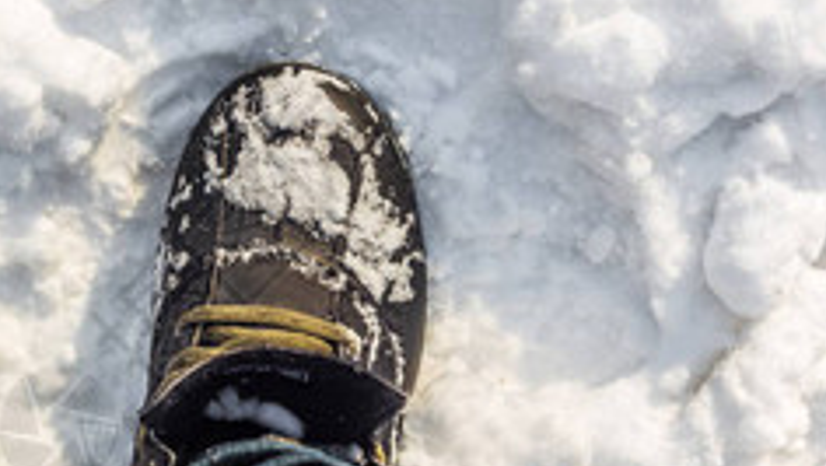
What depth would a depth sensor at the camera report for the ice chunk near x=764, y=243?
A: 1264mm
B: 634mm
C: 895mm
B
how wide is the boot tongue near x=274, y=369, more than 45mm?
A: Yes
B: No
A
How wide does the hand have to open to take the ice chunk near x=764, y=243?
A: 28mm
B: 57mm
B
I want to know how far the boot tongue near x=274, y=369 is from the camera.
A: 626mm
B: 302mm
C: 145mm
A
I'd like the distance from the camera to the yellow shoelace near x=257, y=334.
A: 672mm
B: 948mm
A
